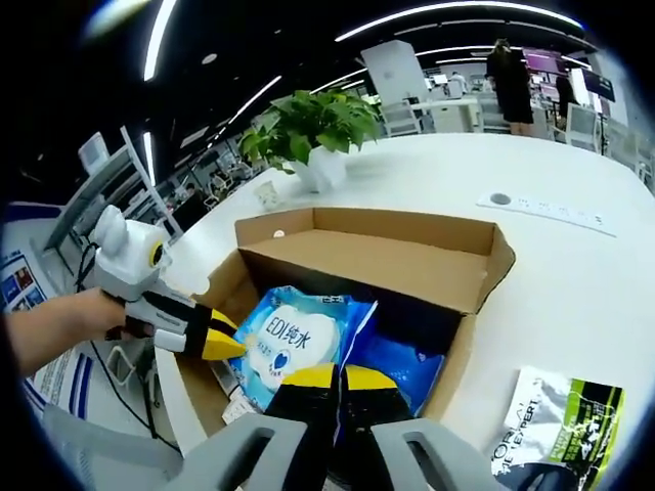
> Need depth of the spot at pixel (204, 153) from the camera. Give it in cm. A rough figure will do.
Somewhere near 447 centimetres.
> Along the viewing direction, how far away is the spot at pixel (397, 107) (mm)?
Its depth is about 2408 millimetres.
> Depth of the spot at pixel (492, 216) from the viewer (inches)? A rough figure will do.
11 inches, roughly.
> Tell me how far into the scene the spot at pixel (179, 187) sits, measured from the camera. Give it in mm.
Estimated at 4352 millimetres.
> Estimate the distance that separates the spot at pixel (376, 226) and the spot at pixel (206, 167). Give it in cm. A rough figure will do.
approx 618 centimetres
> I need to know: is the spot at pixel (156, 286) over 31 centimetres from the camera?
No
